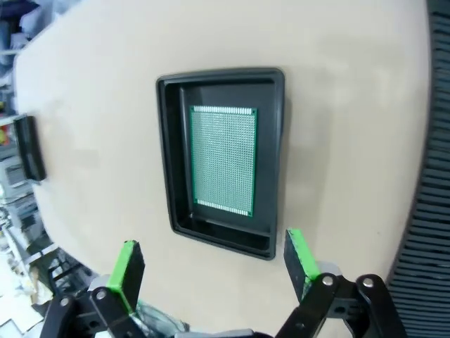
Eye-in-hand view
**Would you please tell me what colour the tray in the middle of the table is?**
The tray is black.

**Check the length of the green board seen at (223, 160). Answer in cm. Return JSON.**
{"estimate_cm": 12}

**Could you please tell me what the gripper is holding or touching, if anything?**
Nothing, it's empty.

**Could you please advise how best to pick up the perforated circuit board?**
Please grip it gently by its edges and avoid bending it.

